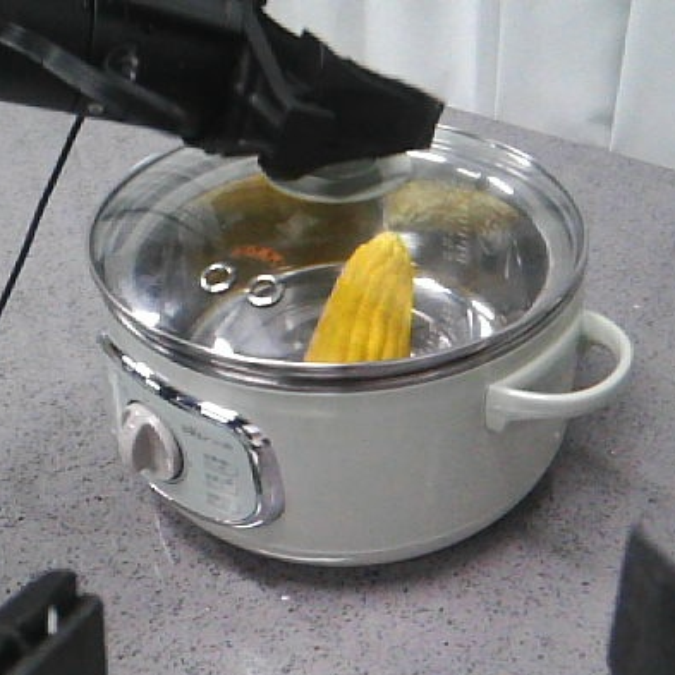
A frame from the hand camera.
distance from camera to the corn at pixel <366, 313>? In cm, please. Round it. Leave out the unit.
44
State the lateral offset of the corn at pixel <366, 313> with respect to the gripper tips. In cm, please. Round it. Leave out the unit. Count right as positive.
1
What is the depth gap between the gripper fingertips and the pot at pixel <378, 462>, along the approach direction only? In cm, please. Round it. Leave out the unit.
23
